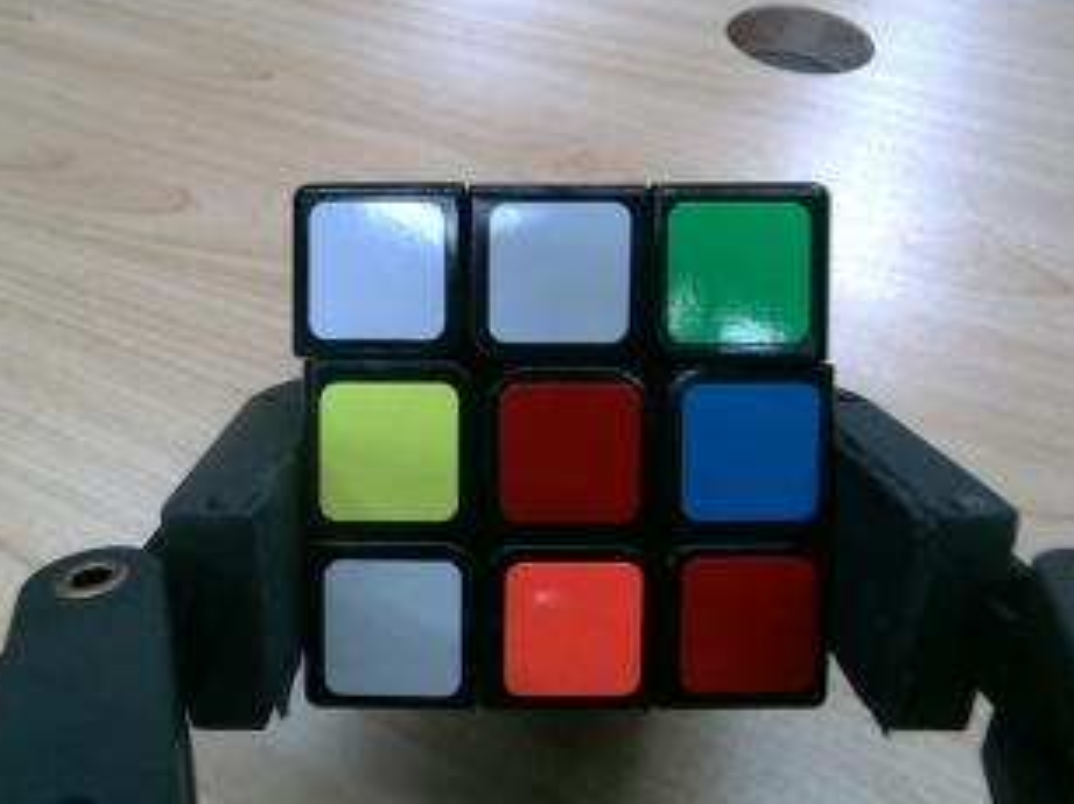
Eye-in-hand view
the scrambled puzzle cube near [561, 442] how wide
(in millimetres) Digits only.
55
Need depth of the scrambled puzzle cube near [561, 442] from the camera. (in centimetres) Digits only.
8.0
